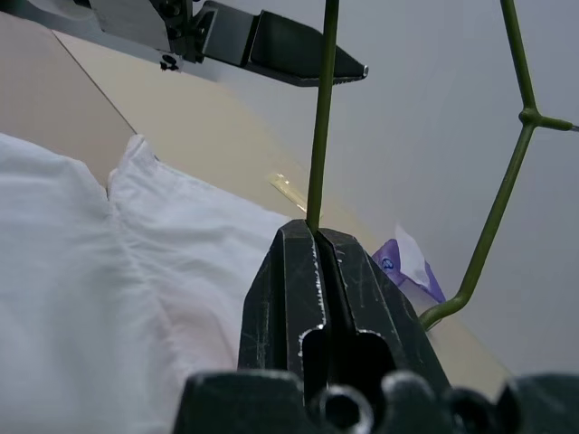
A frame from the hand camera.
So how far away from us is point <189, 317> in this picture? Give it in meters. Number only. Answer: 0.270
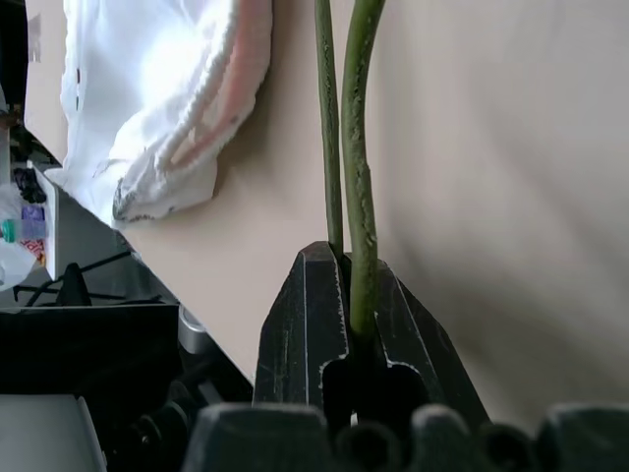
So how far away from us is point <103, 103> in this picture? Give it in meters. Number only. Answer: 0.261
